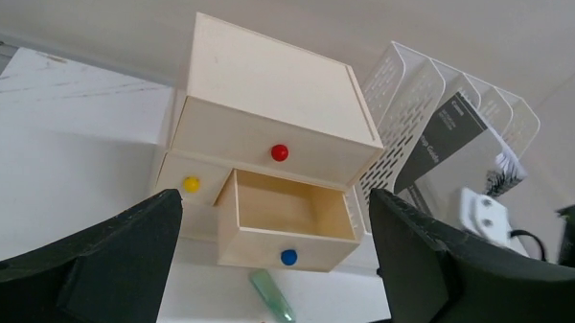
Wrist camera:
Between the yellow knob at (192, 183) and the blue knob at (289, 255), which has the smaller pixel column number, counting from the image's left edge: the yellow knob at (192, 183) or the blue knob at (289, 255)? The yellow knob
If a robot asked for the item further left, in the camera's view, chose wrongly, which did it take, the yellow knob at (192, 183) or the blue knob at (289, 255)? The blue knob
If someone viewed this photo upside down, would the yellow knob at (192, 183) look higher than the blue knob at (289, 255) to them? No
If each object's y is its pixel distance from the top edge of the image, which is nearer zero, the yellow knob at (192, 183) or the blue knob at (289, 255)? The yellow knob
